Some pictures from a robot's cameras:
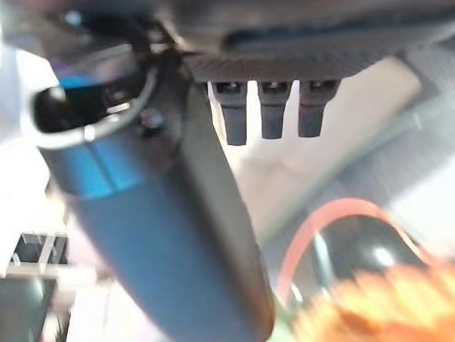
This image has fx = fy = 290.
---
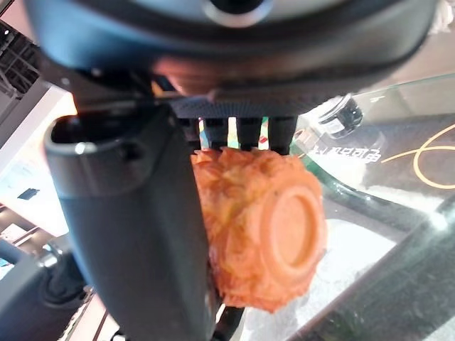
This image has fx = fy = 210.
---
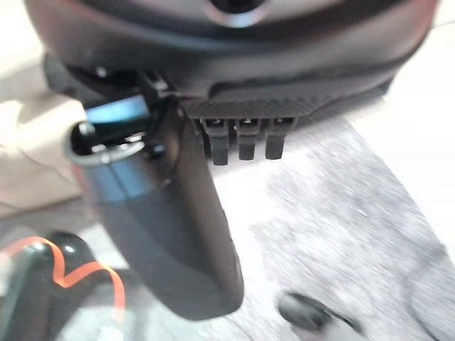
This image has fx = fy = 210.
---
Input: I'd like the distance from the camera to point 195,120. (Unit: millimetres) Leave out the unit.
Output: 118
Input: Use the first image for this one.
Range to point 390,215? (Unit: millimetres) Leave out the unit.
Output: 218
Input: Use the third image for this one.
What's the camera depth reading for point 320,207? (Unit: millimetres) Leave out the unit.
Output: 583
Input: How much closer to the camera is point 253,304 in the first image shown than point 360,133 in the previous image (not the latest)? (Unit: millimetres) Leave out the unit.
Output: 271
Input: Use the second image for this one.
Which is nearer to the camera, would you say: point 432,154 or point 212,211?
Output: point 212,211
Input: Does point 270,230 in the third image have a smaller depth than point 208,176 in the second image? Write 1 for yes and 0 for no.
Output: 0
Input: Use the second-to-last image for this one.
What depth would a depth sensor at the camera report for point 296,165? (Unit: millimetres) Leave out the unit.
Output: 98
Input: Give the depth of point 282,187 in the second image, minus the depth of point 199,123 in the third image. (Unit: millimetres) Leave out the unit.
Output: -42
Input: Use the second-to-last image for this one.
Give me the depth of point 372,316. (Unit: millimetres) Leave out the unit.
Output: 184
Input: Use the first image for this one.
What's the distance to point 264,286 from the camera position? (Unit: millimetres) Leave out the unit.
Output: 94
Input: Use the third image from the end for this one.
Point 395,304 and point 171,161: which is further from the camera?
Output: point 395,304
